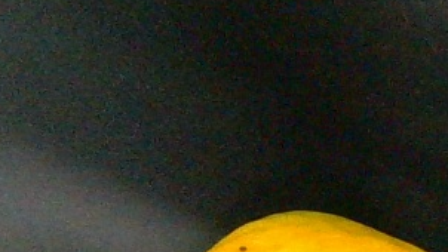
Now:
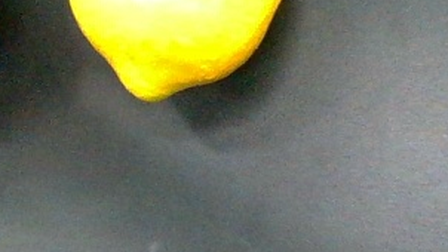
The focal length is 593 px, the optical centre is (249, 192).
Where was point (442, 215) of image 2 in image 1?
out of view
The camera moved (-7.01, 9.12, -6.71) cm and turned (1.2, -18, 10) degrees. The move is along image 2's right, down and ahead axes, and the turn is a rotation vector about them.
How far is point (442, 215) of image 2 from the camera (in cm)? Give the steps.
Same point in image 1: out of view, so can't triangulate
Estimated depth ≈ 18.4 cm
